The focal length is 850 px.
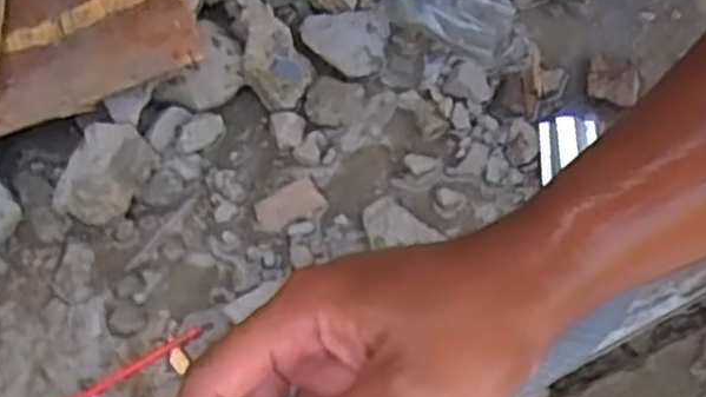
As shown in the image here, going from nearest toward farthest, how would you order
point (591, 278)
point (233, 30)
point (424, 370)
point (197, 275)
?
1. point (424, 370)
2. point (591, 278)
3. point (197, 275)
4. point (233, 30)

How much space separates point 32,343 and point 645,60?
65.2cm

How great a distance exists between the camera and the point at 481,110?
0.848 metres

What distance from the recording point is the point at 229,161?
0.839 meters

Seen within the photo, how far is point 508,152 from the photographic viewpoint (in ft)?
2.725

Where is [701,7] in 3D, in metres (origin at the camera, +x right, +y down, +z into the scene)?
(0.375, -0.205, 0.886)

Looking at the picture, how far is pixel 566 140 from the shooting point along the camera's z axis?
0.816 m

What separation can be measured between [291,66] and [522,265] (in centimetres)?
57.7

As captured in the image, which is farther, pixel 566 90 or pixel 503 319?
pixel 566 90

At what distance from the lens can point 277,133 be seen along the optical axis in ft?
2.751

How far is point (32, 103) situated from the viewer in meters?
0.781

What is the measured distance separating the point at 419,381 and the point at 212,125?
62.2cm

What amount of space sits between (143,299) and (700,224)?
59.7cm

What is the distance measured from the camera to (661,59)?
858 millimetres

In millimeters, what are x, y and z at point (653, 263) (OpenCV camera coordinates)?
(107, 23, 302)

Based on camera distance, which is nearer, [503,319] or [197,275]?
[503,319]

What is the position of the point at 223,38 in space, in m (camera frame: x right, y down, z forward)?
(-0.129, -0.160, 0.840)

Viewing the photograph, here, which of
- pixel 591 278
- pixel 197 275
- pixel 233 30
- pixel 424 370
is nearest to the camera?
pixel 424 370

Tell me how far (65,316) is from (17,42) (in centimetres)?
25.7

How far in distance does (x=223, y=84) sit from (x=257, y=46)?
0.050 metres

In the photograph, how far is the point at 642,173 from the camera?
30.3 centimetres

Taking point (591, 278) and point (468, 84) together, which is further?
point (468, 84)

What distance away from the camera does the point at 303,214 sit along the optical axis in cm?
82.0
